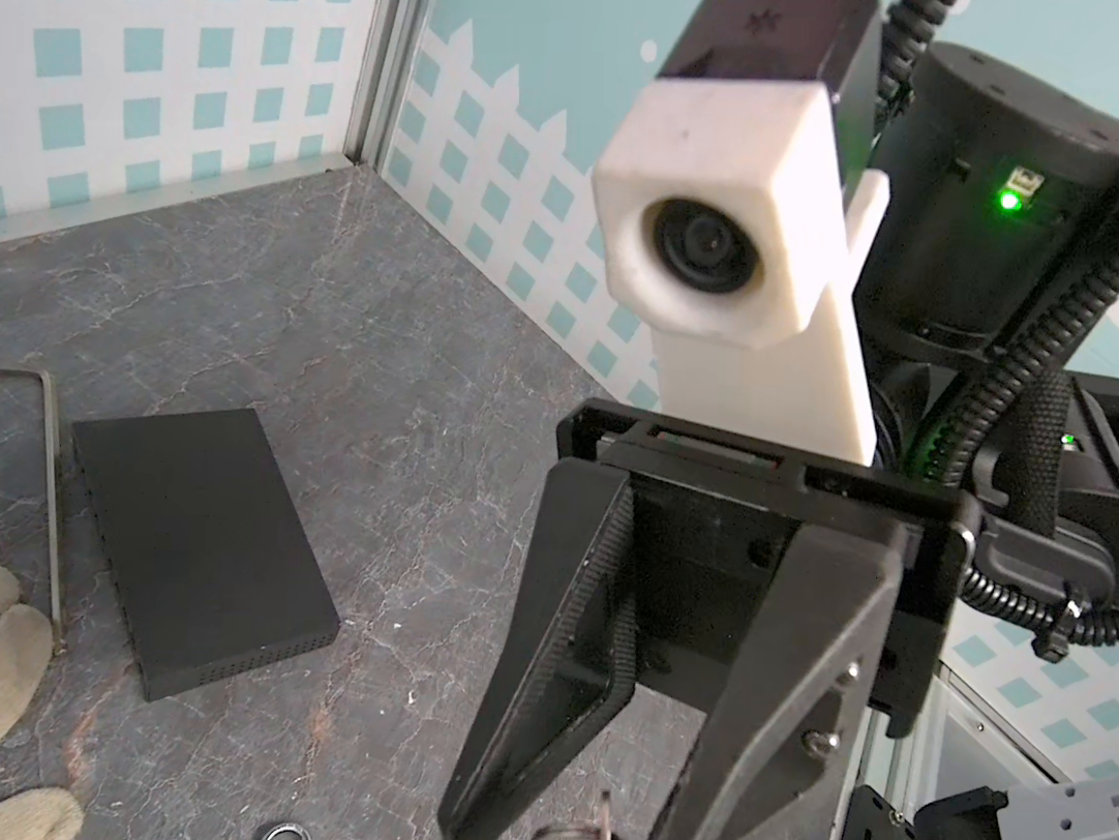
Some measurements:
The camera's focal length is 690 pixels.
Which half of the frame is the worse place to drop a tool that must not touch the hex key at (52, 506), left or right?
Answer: left
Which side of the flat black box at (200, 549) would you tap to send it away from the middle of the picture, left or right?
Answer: right
